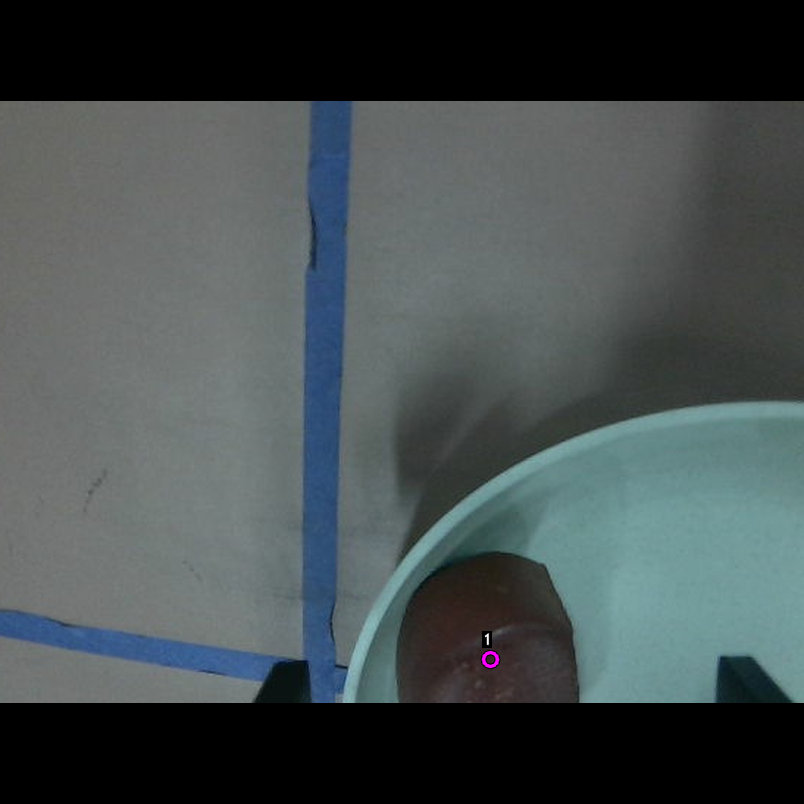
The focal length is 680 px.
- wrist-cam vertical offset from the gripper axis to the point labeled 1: 0.010 meters up.
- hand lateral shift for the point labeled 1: 0.005 meters left.
